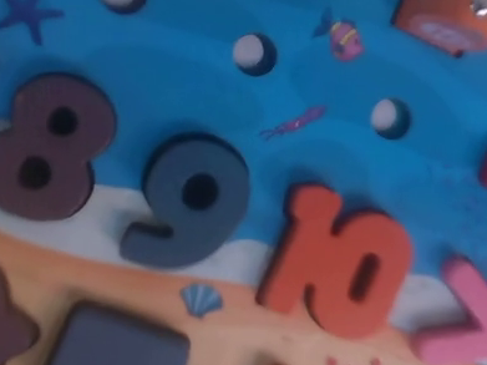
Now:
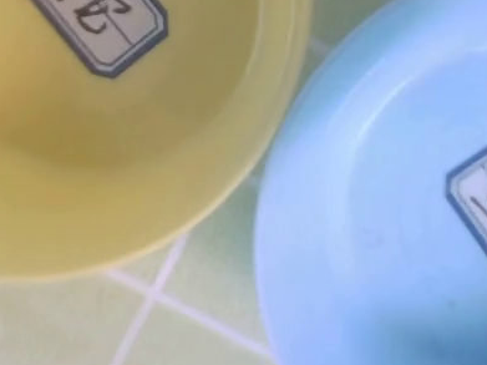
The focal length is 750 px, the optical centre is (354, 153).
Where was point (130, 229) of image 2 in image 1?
out of view
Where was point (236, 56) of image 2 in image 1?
out of view
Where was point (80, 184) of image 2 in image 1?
out of view
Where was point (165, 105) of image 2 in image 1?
out of view
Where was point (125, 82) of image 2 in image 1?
out of view
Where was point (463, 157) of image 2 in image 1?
out of view
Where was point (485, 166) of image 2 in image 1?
out of view
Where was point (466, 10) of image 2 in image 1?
out of view
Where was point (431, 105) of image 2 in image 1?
out of view
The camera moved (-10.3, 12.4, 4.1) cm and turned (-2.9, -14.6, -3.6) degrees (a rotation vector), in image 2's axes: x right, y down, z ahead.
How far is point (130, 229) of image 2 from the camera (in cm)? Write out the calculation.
Match in image 1: out of view, so can't triangulate
Depth by eye ≈ 16.6 cm
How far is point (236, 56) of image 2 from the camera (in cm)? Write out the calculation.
Match in image 1: out of view, so can't triangulate
Depth by eye ≈ 19.7 cm
